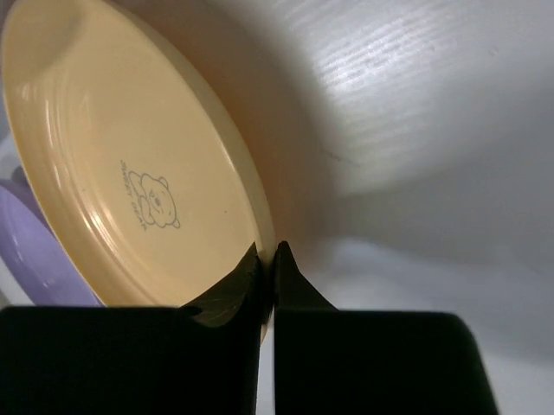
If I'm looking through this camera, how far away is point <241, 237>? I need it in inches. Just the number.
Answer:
6.4
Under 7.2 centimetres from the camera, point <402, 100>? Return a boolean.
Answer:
False
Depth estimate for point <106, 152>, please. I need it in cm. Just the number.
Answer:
20.0
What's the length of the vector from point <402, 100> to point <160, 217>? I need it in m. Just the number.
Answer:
0.144
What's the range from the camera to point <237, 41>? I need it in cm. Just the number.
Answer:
13.4
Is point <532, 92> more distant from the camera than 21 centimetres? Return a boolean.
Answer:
False
